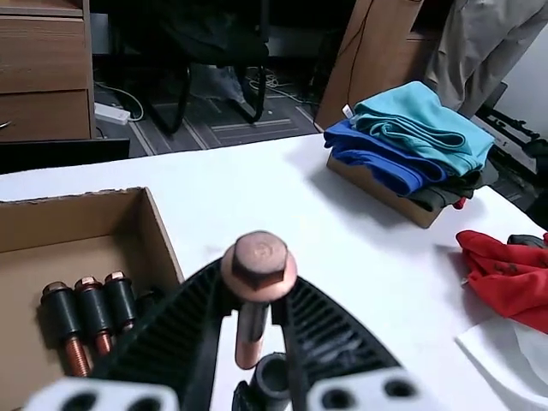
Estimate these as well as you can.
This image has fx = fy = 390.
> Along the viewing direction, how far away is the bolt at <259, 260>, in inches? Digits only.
4.3
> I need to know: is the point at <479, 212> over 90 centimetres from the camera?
No.
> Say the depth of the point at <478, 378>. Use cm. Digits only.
32.1
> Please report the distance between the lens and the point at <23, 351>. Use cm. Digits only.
24.5
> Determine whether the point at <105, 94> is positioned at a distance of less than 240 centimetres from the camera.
Yes.
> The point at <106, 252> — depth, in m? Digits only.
0.309
